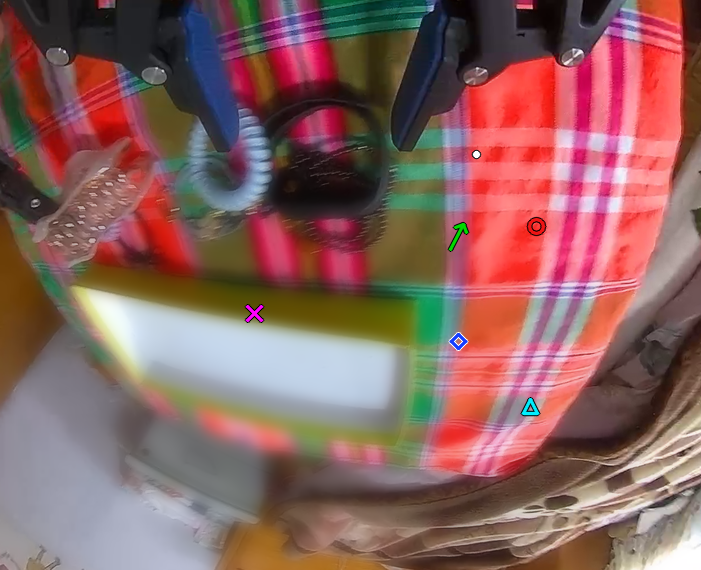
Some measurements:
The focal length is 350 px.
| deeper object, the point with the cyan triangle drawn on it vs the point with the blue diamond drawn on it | the point with the cyan triangle drawn on it |
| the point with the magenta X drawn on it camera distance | 7.7 inches |
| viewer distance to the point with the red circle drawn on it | 5.9 inches |
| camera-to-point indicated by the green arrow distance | 6.3 inches |
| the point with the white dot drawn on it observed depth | 5.3 inches |
